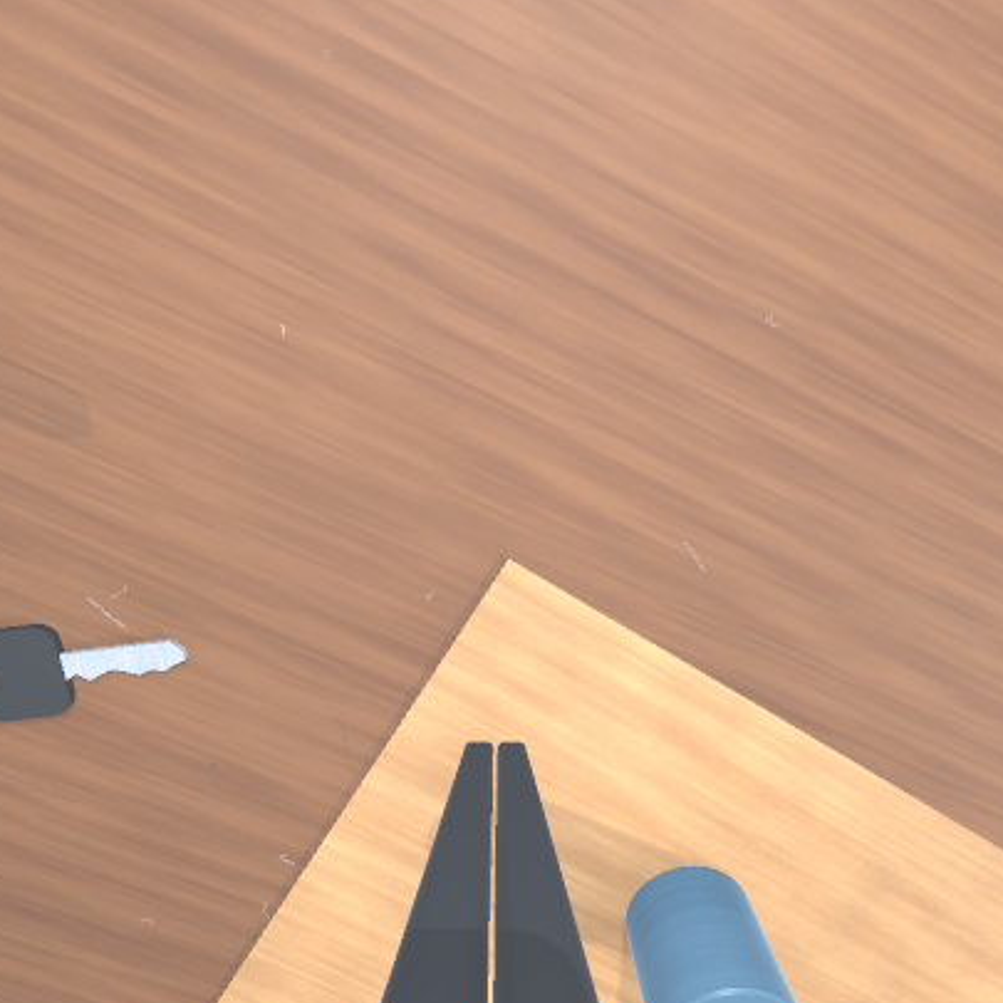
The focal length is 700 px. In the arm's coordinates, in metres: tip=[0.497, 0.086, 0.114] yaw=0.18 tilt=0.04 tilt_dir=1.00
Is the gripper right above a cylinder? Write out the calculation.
Cylinder: pixel (712, 981)
Where the gripper would land: (491, 615)
Error right in the image ≈ 0.056 m
Error up in the image ≈ -0.080 m
Image right, in the arm's axes = (cos(yaw), sin(yaw)) = (cos(0.18), sin(0.18)) = (0.984, 0.179)
Image up, in the arm's axes = (-sin(yaw), cos(yaw)) = (-0.179, 0.984)
Move = error right * image right + error up * image up = 0.056 * (0.984, 0.179) + (-0.080) * (-0.179, 0.984) = (0.069, -0.069) m
Target = tip + move = (0.497, 0.086) + (0.069, -0.069) = (0.566, 0.017) m
Distance to move = sqrt(0.069^2 + (-0.069)^2) = 0.098 m
Lined up (within 0.02 m)? 0.098 >= 0.02, so no
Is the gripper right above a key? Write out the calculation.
Key: pixel (45, 669)
Where the gripper would land: (491, 615)
Error right in the image ≈ -0.121 m
Error up in the image ≈ -0.016 m
Image right, in the arm's axes = (cos(yaw), sin(yaw)) = (cos(0.18), sin(0.18)) = (0.984, 0.179)
Image up, in the arm's axes = (-sin(yaw), cos(yaw)) = (-0.179, 0.984)
Move = error right * image right + error up * image up = -0.121 * (0.984, 0.179) + (-0.016) * (-0.179, 0.984) = (-0.116, -0.037) m
Target = tip + move = (0.497, 0.086) + (-0.116, -0.037) = (0.381, 0.049) m
Distance to move = sqrt((-0.116)^2 + (-0.037)^2) = 0.122 m
Lined up (within 0.02 m)? 0.122 >= 0.02, so no
